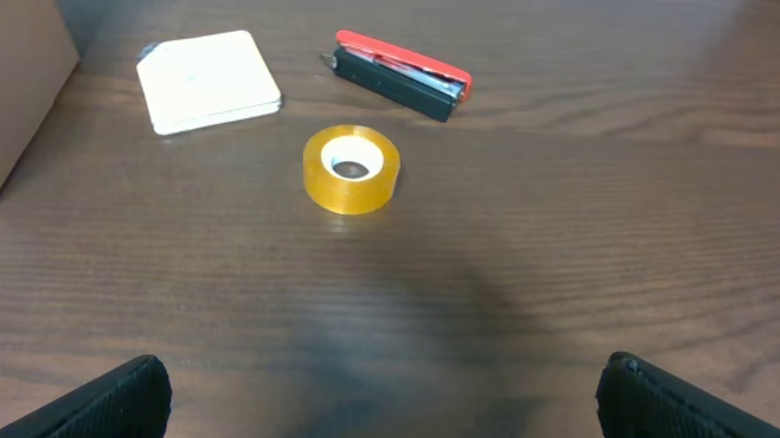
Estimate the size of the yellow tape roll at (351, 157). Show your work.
Physical span ≈ 5.2 cm
Edge pixels: (303, 169), (398, 169)
Apparent span = 398 - 303 = 95 px
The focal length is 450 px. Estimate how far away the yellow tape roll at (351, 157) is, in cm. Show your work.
Depth = focal length × physical span / apparent span = 450 × 5.2 / 95 = 24.6 cm
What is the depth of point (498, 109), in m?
0.325
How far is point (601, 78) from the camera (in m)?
0.363
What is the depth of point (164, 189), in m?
0.252
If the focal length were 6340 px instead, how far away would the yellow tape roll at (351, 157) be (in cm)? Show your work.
Depth = focal length × physical span / apparent span = 6340 × 5.2 / 95 = 347.0 cm
